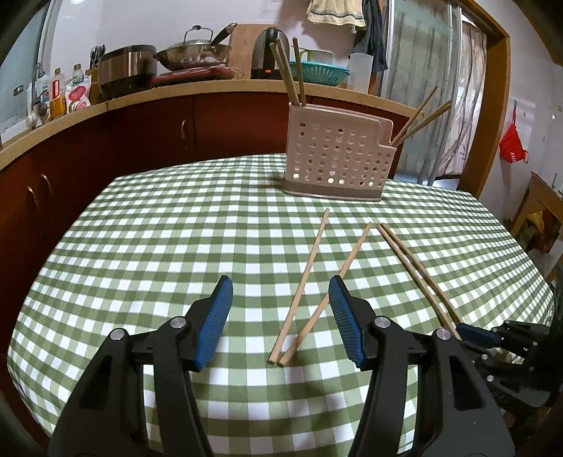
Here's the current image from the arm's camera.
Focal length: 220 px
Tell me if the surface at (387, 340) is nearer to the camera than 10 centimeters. yes
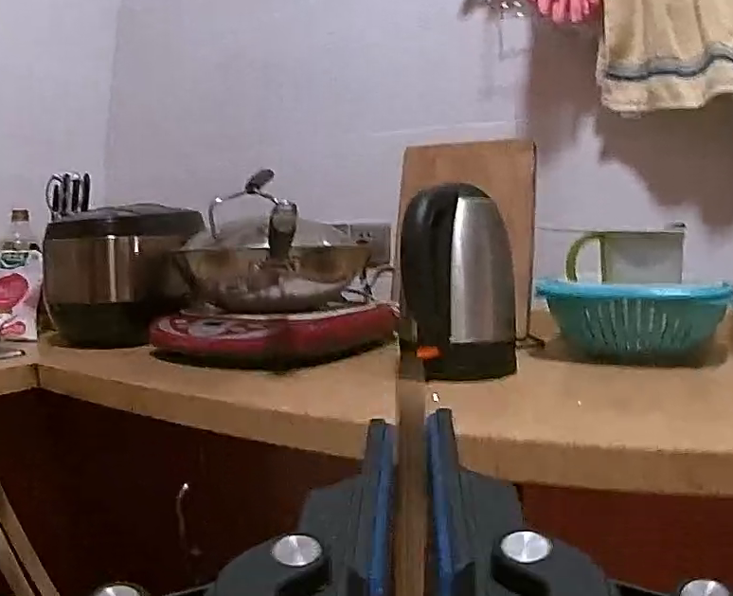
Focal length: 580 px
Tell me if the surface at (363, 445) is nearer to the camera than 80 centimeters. yes
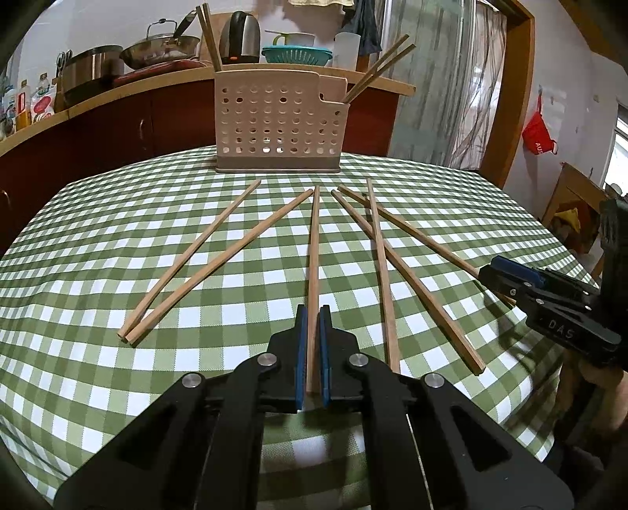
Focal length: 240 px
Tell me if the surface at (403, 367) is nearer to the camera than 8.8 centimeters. no
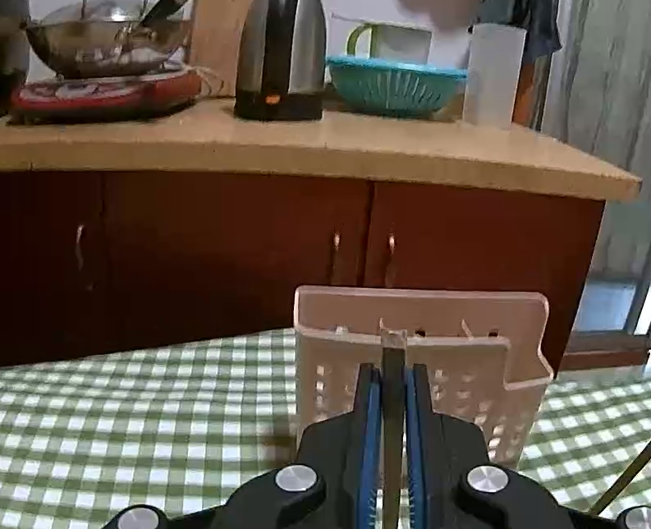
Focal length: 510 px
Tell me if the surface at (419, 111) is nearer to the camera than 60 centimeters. no
